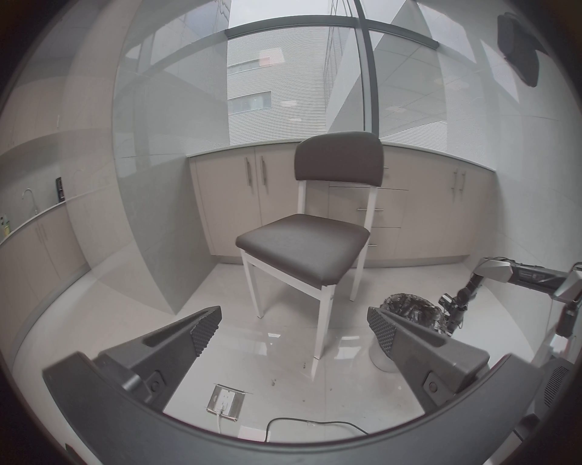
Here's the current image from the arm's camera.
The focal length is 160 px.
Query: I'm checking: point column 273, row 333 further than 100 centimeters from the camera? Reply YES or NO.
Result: NO
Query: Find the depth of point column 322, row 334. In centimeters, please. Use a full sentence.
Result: In camera coordinates, point column 322, row 334 has a depth of 43.6 centimeters.
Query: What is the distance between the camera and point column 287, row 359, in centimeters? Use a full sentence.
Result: Looking through the camera, point column 287, row 359 is about 52.2 centimeters away.
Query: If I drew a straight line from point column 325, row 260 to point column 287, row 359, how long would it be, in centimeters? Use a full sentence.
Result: A string stretched from point column 325, row 260 to point column 287, row 359 would measure 46.9 centimeters.
